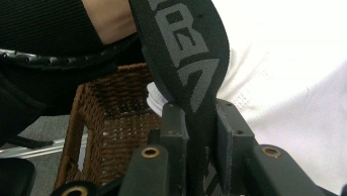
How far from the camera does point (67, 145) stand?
0.862 ft

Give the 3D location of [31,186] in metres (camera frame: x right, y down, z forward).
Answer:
(-0.189, 0.118, 0.290)

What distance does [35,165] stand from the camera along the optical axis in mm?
1175

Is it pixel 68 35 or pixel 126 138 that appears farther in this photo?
pixel 126 138

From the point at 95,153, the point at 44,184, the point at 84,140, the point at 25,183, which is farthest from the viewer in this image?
the point at 44,184

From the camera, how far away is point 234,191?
7.2cm

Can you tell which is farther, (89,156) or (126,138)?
(126,138)

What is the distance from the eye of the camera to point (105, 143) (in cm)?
40.0

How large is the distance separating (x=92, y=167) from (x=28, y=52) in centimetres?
20.2

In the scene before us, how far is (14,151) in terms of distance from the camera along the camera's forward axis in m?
1.232

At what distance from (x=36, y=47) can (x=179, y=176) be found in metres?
0.150

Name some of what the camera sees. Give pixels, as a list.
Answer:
- white cloth [318, 85]
- black band [185, 45]

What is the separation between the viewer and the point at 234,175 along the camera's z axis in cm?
7.3

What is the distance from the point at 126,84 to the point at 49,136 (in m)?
1.153

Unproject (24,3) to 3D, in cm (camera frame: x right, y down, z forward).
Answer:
(-10.3, -6.5, 15.4)

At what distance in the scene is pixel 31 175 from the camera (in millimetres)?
298

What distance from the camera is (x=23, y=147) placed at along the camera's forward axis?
124.3cm

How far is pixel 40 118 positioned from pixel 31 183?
1.328 m
